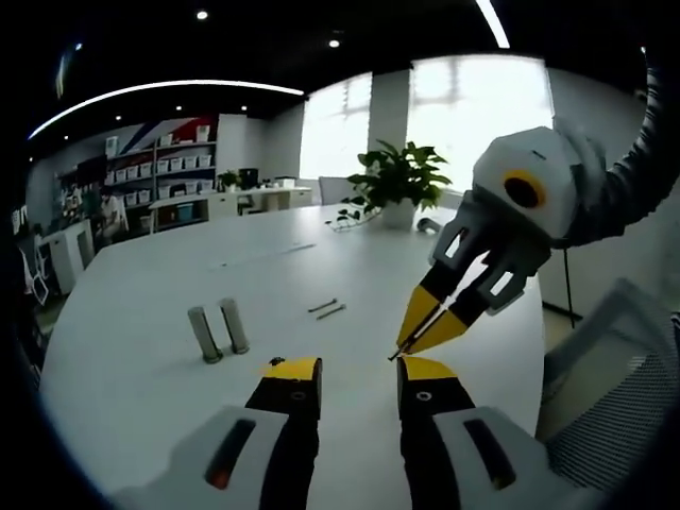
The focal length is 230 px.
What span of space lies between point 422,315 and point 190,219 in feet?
15.864

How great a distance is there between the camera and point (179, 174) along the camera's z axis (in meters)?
3.461

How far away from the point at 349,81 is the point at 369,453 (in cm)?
446.4

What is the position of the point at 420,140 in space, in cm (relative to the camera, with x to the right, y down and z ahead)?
(83.2, -150.6, 247.5)

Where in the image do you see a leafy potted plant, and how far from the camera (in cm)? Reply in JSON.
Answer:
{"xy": [398, 181], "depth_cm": 80.5}

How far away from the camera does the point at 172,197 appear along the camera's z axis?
11.241ft

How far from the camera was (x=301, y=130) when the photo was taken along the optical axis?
4170 mm

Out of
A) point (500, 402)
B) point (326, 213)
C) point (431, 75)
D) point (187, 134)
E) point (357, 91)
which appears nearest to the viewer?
point (500, 402)

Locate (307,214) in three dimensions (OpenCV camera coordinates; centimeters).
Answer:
(-23.5, -23.3, 110.5)

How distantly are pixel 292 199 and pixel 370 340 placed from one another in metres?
3.243

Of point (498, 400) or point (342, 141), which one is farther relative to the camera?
point (342, 141)

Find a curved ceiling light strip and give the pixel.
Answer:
(160,84)

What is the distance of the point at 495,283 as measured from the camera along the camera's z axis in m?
0.135

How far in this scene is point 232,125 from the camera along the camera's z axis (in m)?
4.195

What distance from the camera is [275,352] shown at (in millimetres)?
233

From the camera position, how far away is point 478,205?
0.148 m

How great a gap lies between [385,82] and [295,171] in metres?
2.756

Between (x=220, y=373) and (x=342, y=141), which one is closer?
(x=220, y=373)

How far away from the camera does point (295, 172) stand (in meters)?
4.558
